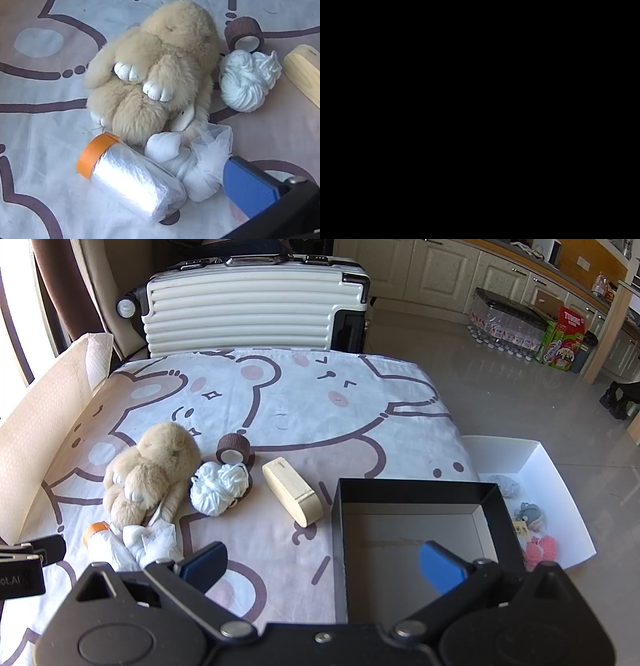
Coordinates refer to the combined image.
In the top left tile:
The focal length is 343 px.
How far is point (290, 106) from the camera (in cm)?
33.8
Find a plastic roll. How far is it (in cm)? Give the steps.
Location: (134, 181)
Opposite edges: (86, 146), (176, 210)
Span in pixels = sqrt((176 - 86)^2 + (210 - 146)^2) = 110 px
Actual span ≈ 9.4 cm
Depth = focal length * actual span / span in pixels = 343 * 9.4 / 110 = 29.3 cm
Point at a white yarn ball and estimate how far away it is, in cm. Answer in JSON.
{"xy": [246, 80], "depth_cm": 31.6}
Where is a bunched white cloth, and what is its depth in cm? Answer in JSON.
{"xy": [191, 160], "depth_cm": 27.7}
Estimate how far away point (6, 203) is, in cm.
29.9
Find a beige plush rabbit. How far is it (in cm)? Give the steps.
Location: (155, 71)
Opposite edges: (138, 146), (163, 5)
Span in pixels = sqrt((163 - 138)^2 + (146 - 5)^2) = 143 px
Actual span ≈ 13.5 cm
Depth = focal length * actual span / span in pixels = 343 * 13.5 / 143 = 32.4 cm
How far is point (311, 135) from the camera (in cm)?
31.5
